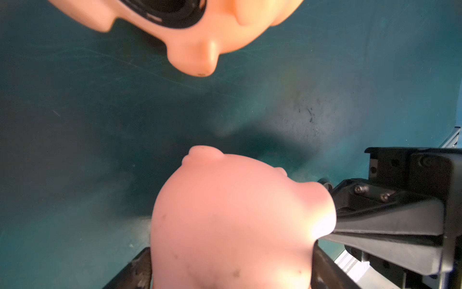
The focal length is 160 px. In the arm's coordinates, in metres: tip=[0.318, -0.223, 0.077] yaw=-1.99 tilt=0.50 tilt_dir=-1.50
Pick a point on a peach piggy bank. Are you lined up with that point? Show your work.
Peach piggy bank: pixel (239, 222)
Spot straight below the gripper: (228, 241)
Error right in the image ≈ -0.002 m
Error up in the image ≈ 0.024 m
Image right, in the arm's axes = (cos(yaw), sin(yaw)) = (cos(-1.99), sin(-1.99)) = (-0.407, -0.913)
Image up, in the arm's axes = (-sin(yaw), cos(yaw)) = (0.913, -0.407)
Move = error right × image right + error up × image up = -0.002 × (-0.407, -0.913) + 0.024 × (0.913, -0.407) = (0.023, -0.008) m
New position = tip + move = (0.318, -0.223) + (0.023, -0.008) = (0.341, -0.231) m
Length of the move = √(0.023² + (-0.008)²) = 0.024 m
Lined up (within 0.02 m)? 0.024 ≥ 0.02, so no
